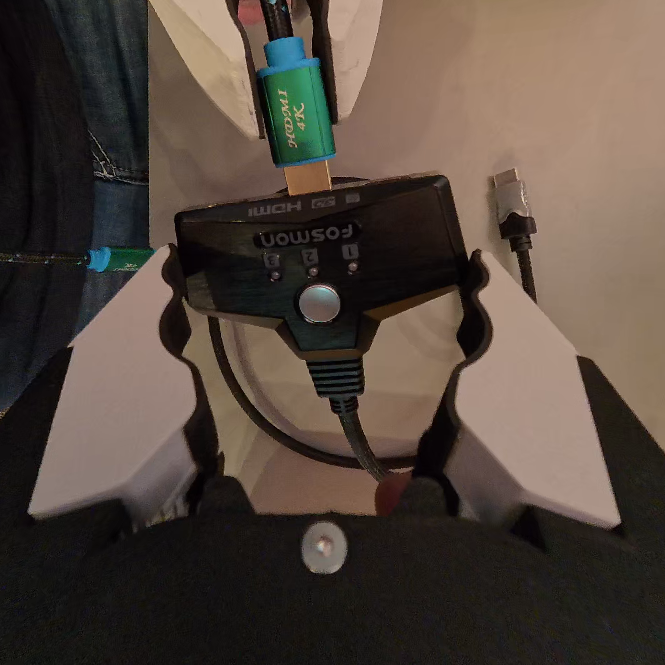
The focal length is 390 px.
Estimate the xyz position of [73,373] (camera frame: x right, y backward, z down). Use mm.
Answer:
(-53, -79, 7)

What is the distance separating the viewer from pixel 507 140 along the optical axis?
26.0cm

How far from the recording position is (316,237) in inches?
4.71

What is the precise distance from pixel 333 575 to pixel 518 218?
0.258m

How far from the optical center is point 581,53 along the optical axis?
245 millimetres

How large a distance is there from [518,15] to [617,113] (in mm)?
96

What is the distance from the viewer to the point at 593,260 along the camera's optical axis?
275mm

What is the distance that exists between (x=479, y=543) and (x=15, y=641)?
0.179 ft

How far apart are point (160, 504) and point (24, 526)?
1.9cm

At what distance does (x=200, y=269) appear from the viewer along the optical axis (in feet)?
0.426

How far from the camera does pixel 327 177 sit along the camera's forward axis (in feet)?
0.374

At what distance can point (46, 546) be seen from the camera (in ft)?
0.185

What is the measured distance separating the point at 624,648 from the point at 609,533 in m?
0.016

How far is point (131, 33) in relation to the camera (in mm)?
273

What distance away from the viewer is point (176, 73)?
25.7 centimetres

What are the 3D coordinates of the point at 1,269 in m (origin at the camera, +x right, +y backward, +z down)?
(-0.233, -0.260, -0.047)

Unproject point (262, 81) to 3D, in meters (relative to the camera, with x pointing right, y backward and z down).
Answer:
(-0.020, -0.100, -0.072)
